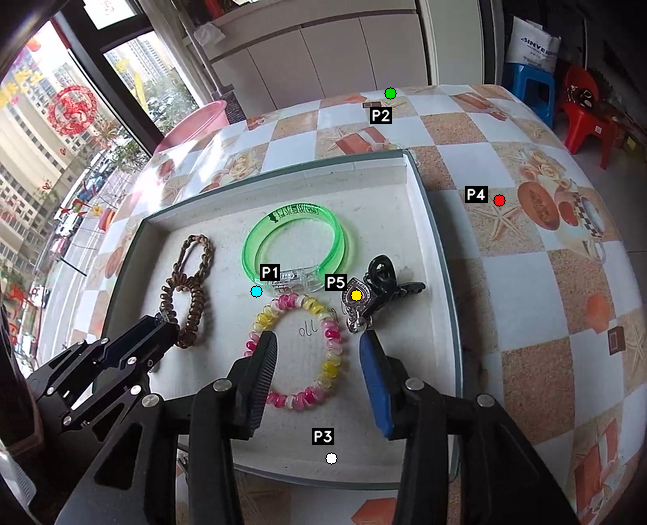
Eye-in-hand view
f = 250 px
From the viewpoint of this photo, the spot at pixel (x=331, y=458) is 114 mm away.
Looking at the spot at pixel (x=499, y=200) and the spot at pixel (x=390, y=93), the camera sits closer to the spot at pixel (x=499, y=200).
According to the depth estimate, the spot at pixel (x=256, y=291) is 179 mm from the camera.
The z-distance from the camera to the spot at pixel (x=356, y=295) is 146 mm.
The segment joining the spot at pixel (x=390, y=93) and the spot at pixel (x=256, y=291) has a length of 331 mm.
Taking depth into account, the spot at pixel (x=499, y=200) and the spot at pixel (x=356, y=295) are 147 mm apart.
